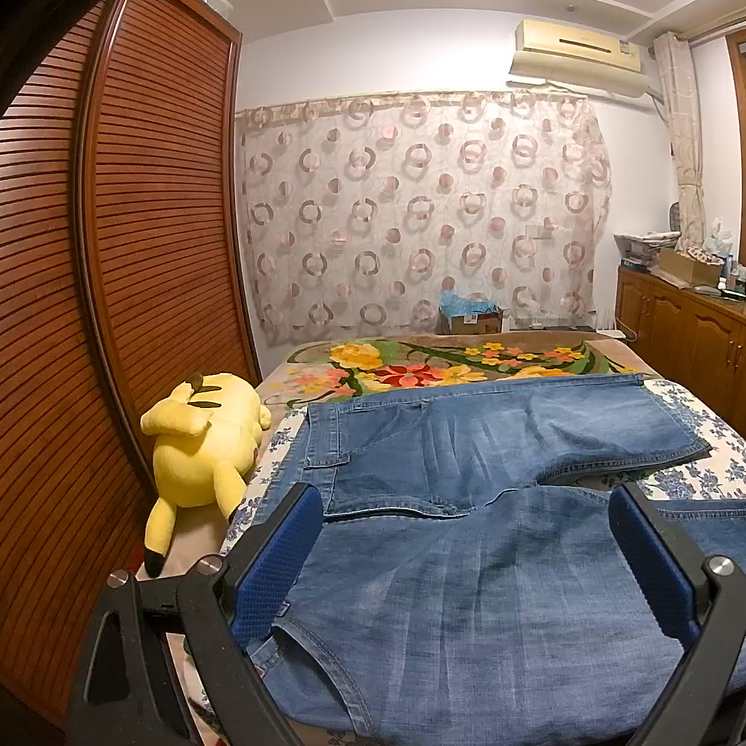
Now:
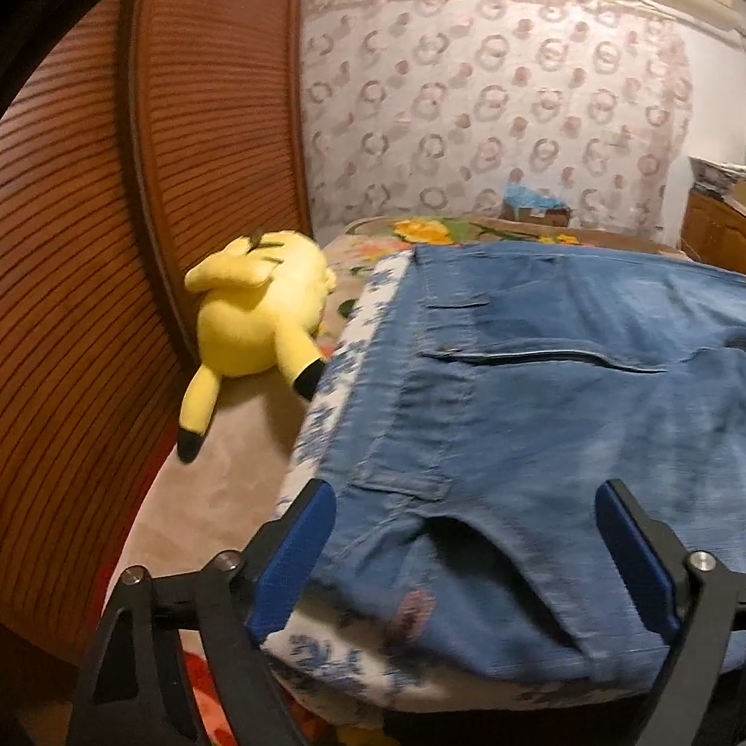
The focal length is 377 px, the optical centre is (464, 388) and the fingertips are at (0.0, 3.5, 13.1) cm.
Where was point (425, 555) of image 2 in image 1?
[271, 648]
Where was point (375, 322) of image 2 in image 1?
[268, 482]
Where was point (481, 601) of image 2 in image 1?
[301, 677]
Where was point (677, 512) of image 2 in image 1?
[445, 631]
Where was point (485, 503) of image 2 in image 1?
[296, 620]
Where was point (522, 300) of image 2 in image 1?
[378, 455]
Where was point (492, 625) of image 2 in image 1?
[306, 692]
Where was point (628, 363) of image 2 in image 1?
[439, 511]
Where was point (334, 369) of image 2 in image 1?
[238, 520]
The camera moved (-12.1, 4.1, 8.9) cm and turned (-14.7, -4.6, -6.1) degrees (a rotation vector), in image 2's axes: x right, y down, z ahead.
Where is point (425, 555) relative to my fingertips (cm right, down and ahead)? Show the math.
In image 1: (271, 648)
Lens distortion: too large to triangulate
Depth ≈ 16.6 cm
Right of the camera ≈ -1.8 cm
Down from the camera ≈ 8.0 cm
Offset = (right, down, depth) - fingertips = (-1.8, 8.0, 16.6) - (0.0, 3.5, 13.1) = (-1.8, 4.5, 3.5) cm
Between the fingers? no
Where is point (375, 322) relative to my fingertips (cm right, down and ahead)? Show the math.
In image 1: (268, 482)
Lens distortion: too large to triangulate
Depth ≈ 33.1 cm
Right of the camera ≈ -8.0 cm
Down from the camera ≈ -5.9 cm
Offset = (right, down, depth) - fingertips = (-8.0, -5.9, 33.1) - (0.0, 3.5, 13.1) = (-8.0, -9.4, 20.0) cm
Between the fingers? no
